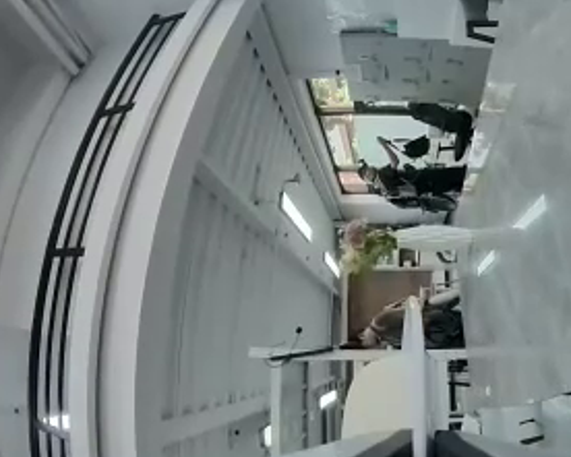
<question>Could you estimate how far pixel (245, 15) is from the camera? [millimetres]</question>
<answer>Roughly 2876 millimetres</answer>
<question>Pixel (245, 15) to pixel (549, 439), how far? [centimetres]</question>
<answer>Roughly 432.3 centimetres</answer>
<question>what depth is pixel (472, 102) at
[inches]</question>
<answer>Roughly 123.7 inches</answer>
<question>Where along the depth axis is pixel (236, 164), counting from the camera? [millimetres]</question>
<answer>Roughly 3536 millimetres</answer>
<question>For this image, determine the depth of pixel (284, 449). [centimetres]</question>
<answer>Roughly 148.8 centimetres</answer>
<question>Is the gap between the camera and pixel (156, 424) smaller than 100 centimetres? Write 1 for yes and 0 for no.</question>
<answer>0</answer>
